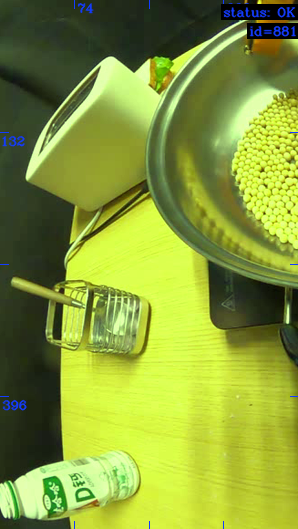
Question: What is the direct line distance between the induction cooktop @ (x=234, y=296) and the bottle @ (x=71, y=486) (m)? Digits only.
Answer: 0.261

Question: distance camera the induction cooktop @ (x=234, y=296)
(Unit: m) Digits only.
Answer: 0.208

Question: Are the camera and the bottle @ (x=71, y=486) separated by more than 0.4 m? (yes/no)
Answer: No

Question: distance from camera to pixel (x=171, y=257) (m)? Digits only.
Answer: 0.345

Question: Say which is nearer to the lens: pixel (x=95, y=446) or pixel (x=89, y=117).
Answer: pixel (x=89, y=117)

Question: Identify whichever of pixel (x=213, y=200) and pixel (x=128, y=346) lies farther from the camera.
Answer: pixel (x=128, y=346)

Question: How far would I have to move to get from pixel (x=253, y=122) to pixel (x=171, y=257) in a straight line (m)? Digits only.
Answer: 0.186

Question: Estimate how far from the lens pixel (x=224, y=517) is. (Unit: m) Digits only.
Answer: 0.196

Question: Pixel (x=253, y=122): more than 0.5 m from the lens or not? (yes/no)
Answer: No

